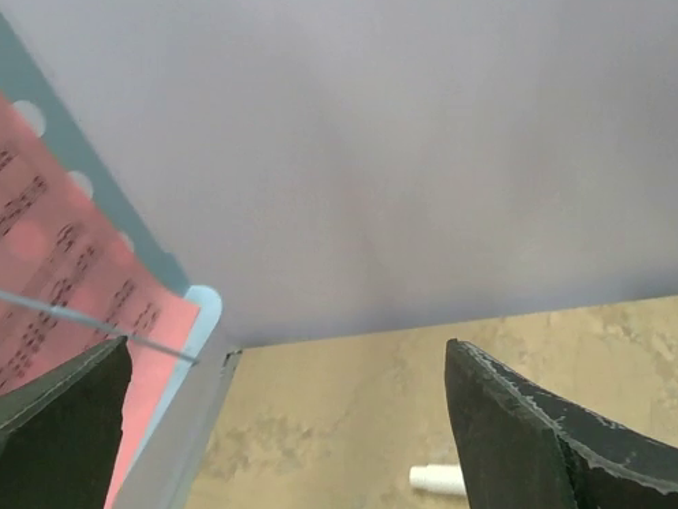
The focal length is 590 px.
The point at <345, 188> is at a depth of 80.4 cm.
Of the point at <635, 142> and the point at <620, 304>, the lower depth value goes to the point at <635, 142>.
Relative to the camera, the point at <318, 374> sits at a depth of 90.2 cm.
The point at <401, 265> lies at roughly 87.1 cm from the camera.
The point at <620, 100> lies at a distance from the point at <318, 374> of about 55.1 cm.
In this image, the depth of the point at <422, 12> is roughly 64.2 cm.
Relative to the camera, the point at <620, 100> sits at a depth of 66.6 cm.
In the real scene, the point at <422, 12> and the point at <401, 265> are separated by 36.1 cm, point to point.
